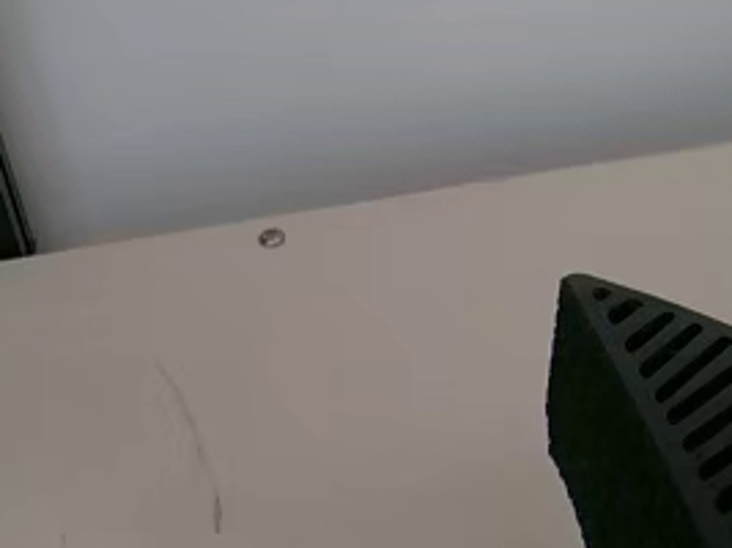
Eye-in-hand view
Estimate the distance from the camera to the surface at (x=582, y=415). Answer: 12.5 cm
please estimate depth for the surface at (x=442, y=404) Answer: 44.6 cm
Give the depth of the surface at (x=193, y=89) relative to the camera. Answer: 55.2 cm
Which is the far one, the surface at (x=525, y=321) or the surface at (x=662, y=83)? Answer: the surface at (x=662, y=83)
distance camera the surface at (x=267, y=415) Answer: 44.6 cm
The surface at (x=525, y=321) is how far from the surface at (x=662, y=83)? Answer: 20.0 cm
